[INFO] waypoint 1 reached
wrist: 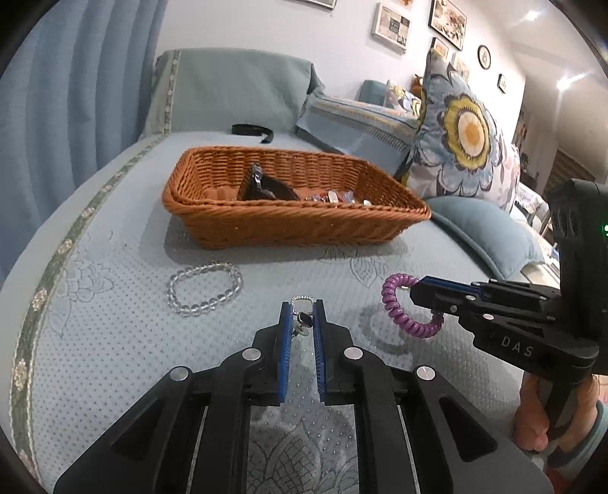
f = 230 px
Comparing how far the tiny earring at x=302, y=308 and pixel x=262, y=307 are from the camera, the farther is pixel x=262, y=307.
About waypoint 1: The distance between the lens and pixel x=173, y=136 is 73.0 cm.
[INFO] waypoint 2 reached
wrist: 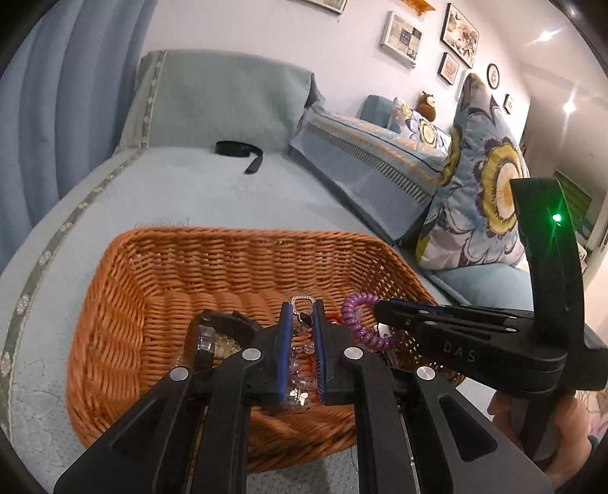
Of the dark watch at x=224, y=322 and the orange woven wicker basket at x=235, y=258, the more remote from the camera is the orange woven wicker basket.
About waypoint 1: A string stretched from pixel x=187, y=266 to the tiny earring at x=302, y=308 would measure 12.5 cm.
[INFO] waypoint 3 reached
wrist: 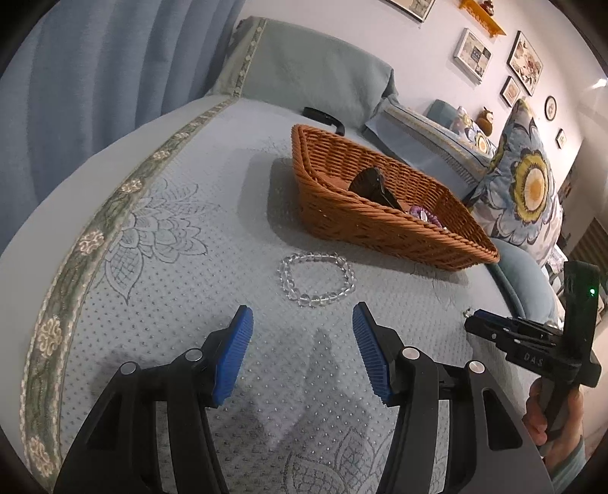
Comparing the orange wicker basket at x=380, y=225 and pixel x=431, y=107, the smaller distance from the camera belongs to the orange wicker basket at x=380, y=225.
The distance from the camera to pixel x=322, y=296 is 17.1 cm.
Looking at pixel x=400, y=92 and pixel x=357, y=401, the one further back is pixel x=400, y=92.
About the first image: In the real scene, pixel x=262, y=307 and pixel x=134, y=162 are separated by 50.8 cm, point to point.
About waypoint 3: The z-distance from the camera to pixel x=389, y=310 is 18.4 cm.
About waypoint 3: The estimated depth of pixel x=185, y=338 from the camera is 11.3 cm.
